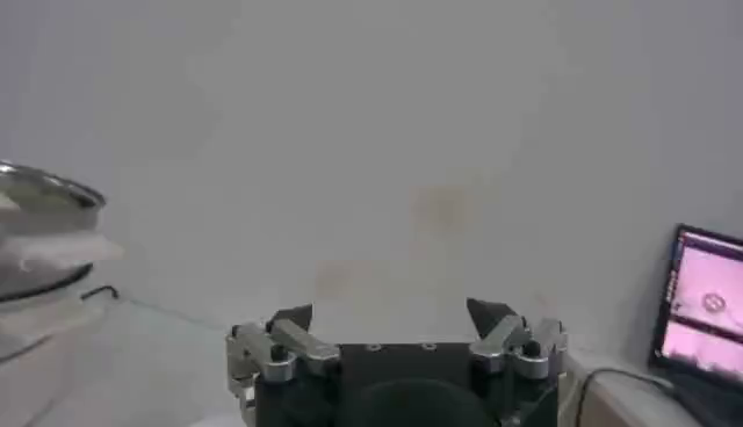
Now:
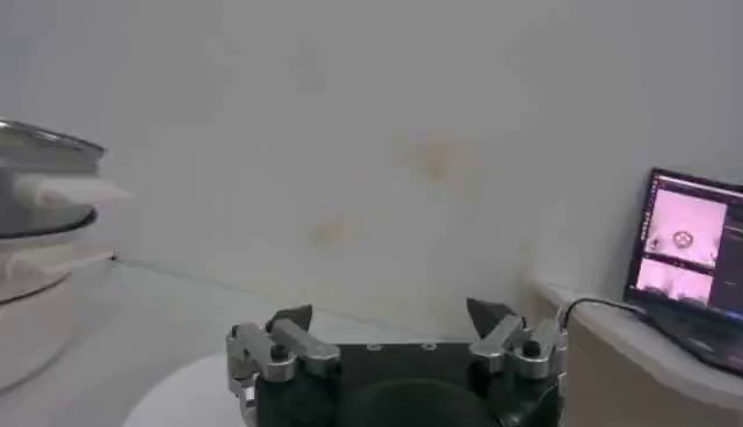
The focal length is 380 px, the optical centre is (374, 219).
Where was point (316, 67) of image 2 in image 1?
[328, 112]
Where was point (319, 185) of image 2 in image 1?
[327, 230]
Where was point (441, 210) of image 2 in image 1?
[452, 260]
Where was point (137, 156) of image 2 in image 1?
[147, 194]
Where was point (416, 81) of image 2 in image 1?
[429, 129]
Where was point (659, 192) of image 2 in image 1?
[687, 250]
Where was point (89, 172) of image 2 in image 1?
[85, 228]
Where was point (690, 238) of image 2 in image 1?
[721, 302]
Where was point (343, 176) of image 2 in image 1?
[351, 222]
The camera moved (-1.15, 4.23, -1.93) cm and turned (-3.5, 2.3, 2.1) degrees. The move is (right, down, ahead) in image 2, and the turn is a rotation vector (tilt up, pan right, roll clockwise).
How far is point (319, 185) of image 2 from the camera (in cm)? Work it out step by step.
Same point in image 1: (327, 230)
Lens distortion: small
Corrected for the turn = (327, 230) rotated by (3.5, -2.3, -2.1) degrees = (311, 209)
Shift in y = 209 - 185 = 24 px
Pixels from centre = 209 - 219 = -10 px
Depth = (focal length * move down - pixels from centre * move ahead) / shift = (380 * 4.23 - (-10) * (-1.93)) / 24 = (1607.4 - 19.3) / 24 = 1588.1 / 24 = 66.2 cm
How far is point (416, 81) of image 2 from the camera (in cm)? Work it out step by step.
Same point in image 1: (429, 129)
Lens distortion: small
Corrected for the turn = (429, 129) rotated by (3.5, -2.3, -2.1) degrees = (410, 103)
Shift in y = 103 - 81 = 22 px
Pixels from centre = 103 - 219 = -116 px
Depth = (focal length * move down - pixels from centre * move ahead) / shift = (380 * 4.23 - (-116) * (-1.93)) / 22 = (1607.4 - 223.88) / 22 = 1383.52 / 22 = 62.9 cm
